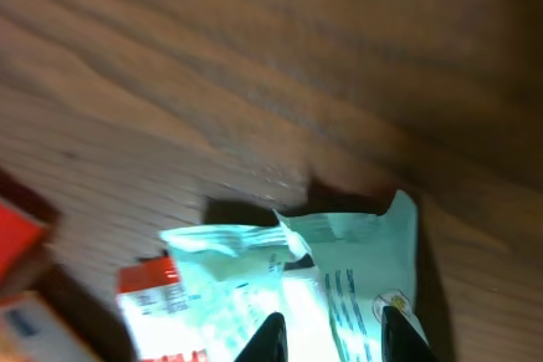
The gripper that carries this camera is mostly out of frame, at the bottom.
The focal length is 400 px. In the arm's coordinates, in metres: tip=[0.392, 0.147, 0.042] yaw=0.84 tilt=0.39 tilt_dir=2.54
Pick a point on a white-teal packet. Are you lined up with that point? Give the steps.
White-teal packet: pixel (323, 268)
Going straight down, the gripper lands at: (328, 314)
Gap right in the picture ≈ -0.001 m
Gap up in the picture ≈ 0.014 m
Picture right, in the arm's axes = (cos(yaw), sin(yaw)) = (cos(0.84), sin(0.84)) = (0.667, 0.745)
Picture up, in the arm's axes = (-sin(yaw), cos(yaw)) = (-0.745, 0.667)
Move = gap right × picture right + gap up × picture up = -0.001 × (0.667, 0.745) + 0.014 × (-0.745, 0.667) = (-0.011, 0.009) m
Target = tip + move = (0.392, 0.147) + (-0.011, 0.009) = (0.381, 0.156) m
Length of the move = √((-0.011)² + 0.009²) = 0.014 m
Lined up (within 0.02 m)? 0.014 < 0.02, so yes
